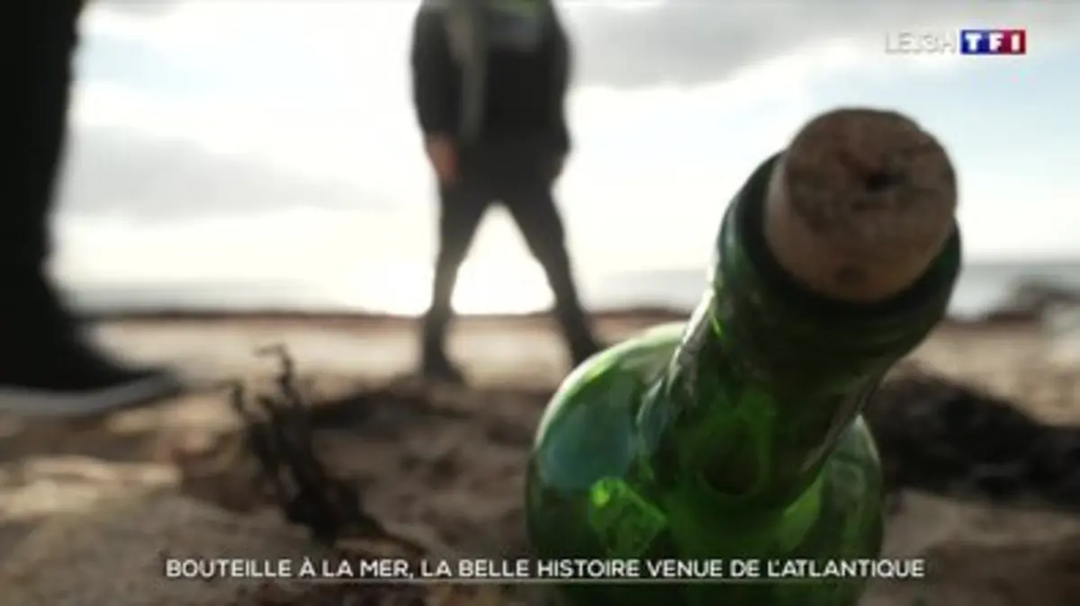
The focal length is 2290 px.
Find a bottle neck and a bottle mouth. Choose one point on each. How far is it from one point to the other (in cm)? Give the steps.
Bottle neck: pixel (774, 367), depth: about 28.2 cm
Bottle mouth: pixel (801, 296), depth: about 26.8 cm
Offset in the image plane: about 0.9 cm
Depth offset = 28.2 - 26.8 = 1.4 cm
Distance = sqrt(offset in the image plane^2 + depth offset^2) = sqrt(0.9^2 + 1.4^2) = 1.7 cm
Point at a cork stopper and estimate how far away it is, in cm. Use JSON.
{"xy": [859, 204], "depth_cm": 26.4}
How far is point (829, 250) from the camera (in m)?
0.263
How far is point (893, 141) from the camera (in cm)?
26.7
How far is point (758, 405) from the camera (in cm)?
29.3
